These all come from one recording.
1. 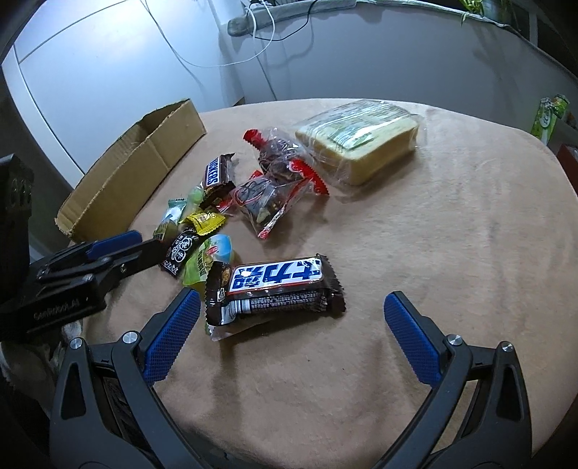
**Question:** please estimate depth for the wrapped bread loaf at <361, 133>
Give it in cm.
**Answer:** The camera is 16.9 cm from the wrapped bread loaf at <361, 133>.

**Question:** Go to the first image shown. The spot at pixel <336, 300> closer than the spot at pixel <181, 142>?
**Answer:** yes

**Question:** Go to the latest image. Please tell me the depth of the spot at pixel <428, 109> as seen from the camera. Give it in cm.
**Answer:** I'd say 23.3 cm.

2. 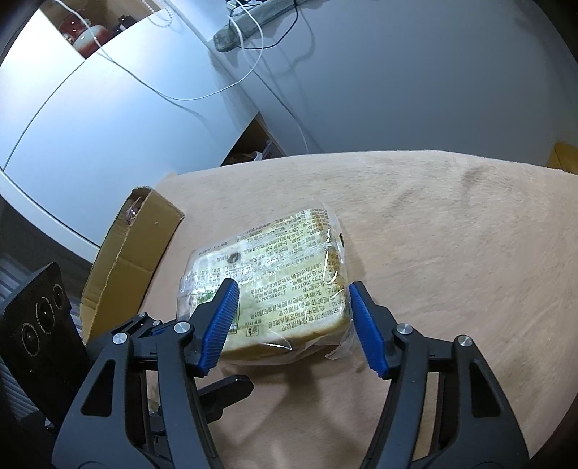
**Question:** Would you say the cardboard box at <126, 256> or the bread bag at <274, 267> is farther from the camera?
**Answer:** It would be the cardboard box.

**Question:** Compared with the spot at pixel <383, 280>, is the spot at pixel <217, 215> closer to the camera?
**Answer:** no

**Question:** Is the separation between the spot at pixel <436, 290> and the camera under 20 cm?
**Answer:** yes

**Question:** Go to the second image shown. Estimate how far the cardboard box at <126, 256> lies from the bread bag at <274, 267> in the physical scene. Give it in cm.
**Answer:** 22.8 cm

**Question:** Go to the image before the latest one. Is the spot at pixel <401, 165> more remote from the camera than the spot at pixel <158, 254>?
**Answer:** yes

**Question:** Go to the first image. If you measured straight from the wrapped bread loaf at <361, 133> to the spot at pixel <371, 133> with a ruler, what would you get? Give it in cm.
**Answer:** Best guess: 0.9 cm.

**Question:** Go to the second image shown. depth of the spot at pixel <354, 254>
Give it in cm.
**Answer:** It's 15.1 cm away.

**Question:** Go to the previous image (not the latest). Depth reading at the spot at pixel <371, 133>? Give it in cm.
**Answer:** Roughly 16.7 cm from the viewpoint.

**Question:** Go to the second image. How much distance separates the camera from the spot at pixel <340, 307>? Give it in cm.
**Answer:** I'd estimate 10.2 cm.

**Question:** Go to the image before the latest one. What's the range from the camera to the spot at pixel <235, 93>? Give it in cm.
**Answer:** Depth: 68.5 cm.

